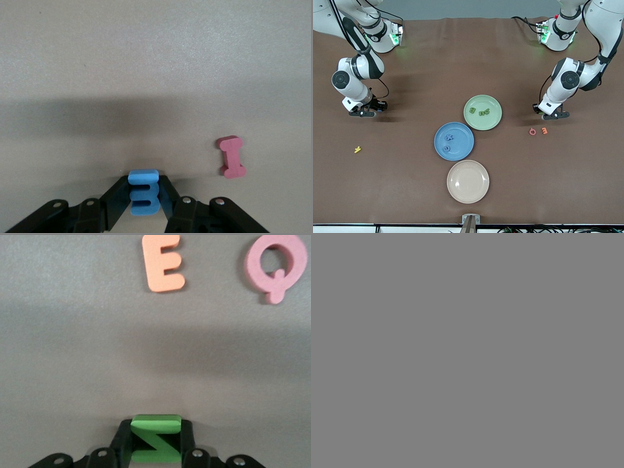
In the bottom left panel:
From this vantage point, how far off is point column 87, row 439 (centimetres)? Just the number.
16.4
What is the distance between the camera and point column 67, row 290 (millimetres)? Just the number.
147
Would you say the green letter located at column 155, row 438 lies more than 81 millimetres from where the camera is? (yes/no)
yes
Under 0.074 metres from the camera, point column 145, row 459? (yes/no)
no
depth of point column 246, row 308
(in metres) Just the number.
0.141
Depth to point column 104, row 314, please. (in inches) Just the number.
5.8
